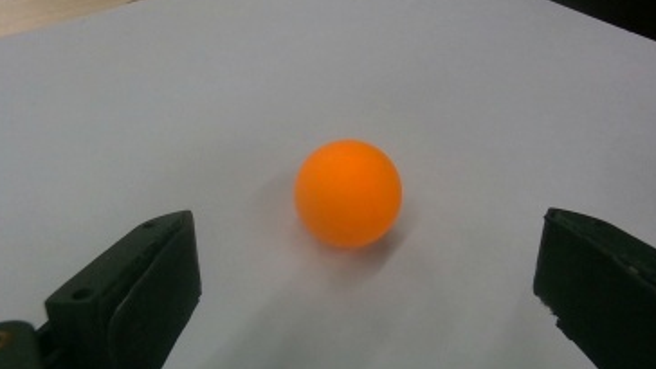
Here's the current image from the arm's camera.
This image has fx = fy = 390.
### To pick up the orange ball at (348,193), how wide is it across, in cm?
3.9 cm.

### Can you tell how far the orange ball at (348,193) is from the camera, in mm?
131 mm.

